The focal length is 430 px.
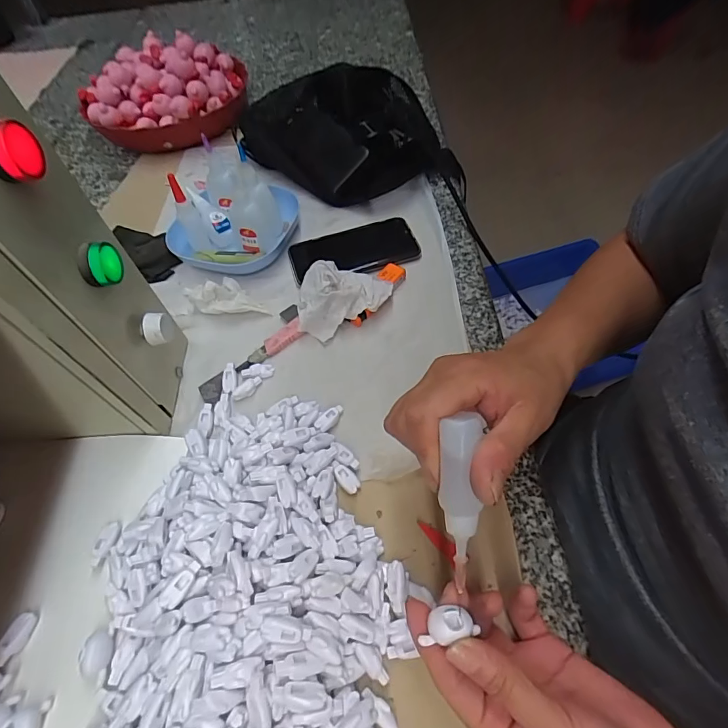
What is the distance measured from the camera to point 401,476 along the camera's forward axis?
0.33 metres

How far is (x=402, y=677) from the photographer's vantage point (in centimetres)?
26.1

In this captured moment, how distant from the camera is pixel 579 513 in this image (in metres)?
0.33

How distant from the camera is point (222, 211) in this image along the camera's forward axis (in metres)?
0.50

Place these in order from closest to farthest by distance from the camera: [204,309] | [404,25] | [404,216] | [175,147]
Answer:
[204,309] → [404,216] → [175,147] → [404,25]

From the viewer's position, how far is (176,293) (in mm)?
466

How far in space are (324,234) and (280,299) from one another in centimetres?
10.2

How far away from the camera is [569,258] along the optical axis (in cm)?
129.1

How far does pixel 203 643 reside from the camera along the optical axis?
24.4 centimetres

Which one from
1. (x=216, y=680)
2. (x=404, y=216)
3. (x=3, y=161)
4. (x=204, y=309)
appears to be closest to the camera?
(x=3, y=161)

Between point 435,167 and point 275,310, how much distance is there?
27.9 cm

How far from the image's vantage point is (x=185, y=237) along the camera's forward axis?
1.675 feet

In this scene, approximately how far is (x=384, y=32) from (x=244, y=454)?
0.84 meters

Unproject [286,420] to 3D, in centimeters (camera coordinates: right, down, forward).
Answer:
(-6.4, 4.6, 35.4)

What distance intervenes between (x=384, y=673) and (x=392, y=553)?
0.07 m

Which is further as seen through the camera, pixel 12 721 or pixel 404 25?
pixel 404 25

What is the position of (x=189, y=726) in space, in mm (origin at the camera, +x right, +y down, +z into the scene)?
(-94, 196, 230)

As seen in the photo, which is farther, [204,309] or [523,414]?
[204,309]

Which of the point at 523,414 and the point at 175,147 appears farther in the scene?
the point at 175,147

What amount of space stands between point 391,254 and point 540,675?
376 mm

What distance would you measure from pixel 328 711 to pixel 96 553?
185 millimetres

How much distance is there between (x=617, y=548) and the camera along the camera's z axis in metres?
0.30

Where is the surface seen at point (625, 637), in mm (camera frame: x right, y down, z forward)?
(185, 193, 302)
